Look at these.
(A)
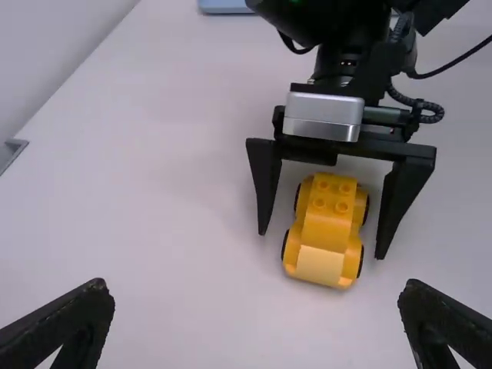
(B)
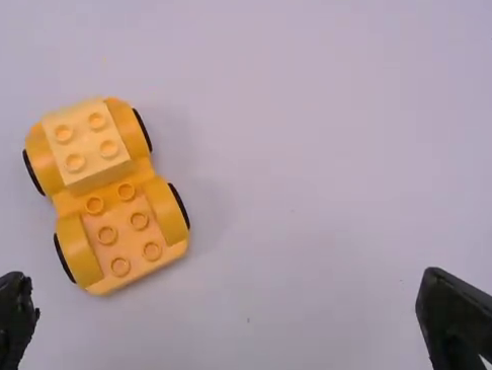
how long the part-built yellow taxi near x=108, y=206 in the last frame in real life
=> Roughly 0.088 m
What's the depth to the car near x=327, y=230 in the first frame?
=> Roughly 0.212 m
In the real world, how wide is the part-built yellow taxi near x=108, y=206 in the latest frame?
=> Roughly 0.051 m
